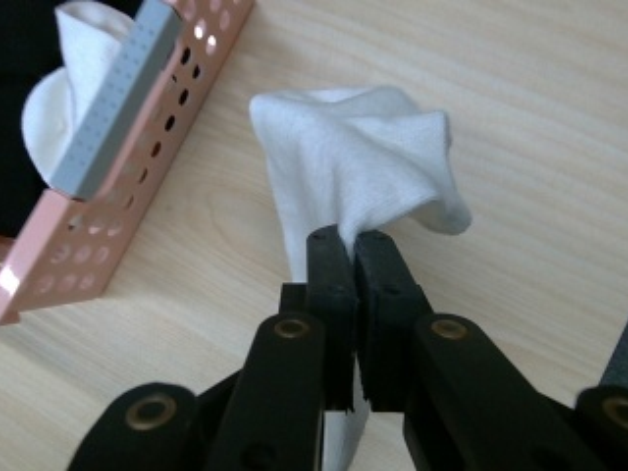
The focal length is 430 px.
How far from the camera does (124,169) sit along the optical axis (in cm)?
19.6

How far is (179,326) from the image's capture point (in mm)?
227

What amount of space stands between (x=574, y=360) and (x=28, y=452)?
0.29m

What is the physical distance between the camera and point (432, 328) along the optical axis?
72 millimetres

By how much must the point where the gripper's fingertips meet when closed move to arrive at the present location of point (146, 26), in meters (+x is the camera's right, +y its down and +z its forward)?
(-0.068, -0.082, 0.041)

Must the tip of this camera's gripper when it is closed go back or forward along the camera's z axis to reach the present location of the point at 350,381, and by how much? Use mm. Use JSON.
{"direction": "back", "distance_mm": 32}

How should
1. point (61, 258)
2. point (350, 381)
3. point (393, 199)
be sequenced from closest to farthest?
point (350, 381) → point (393, 199) → point (61, 258)

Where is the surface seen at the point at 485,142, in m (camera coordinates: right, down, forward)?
(0.087, -0.047, 0.217)

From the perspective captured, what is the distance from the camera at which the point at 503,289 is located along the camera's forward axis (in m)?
0.21

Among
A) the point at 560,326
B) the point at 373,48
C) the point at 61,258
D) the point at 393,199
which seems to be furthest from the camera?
the point at 373,48

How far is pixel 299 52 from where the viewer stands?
23.3 cm

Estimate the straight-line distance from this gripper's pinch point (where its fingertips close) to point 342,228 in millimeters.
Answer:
9

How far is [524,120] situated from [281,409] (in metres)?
0.21

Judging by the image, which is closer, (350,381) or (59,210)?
(350,381)

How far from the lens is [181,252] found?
230 mm

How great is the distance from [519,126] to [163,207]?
0.19 m

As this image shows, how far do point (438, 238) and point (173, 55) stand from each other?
0.15m

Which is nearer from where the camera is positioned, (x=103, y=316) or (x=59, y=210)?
(x=59, y=210)

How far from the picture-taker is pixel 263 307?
223 millimetres

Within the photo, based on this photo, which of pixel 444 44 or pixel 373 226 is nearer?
pixel 373 226

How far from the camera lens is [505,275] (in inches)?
8.30

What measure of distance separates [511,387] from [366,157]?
77 millimetres

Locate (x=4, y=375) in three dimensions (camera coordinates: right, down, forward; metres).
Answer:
(-0.174, 0.079, 0.237)

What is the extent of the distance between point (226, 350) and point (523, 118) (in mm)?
193

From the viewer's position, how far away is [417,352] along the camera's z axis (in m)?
0.07

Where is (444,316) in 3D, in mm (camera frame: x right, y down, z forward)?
(23, 14, 76)

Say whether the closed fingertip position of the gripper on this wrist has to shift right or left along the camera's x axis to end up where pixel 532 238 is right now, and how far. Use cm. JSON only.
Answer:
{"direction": "right", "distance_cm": 10.0}
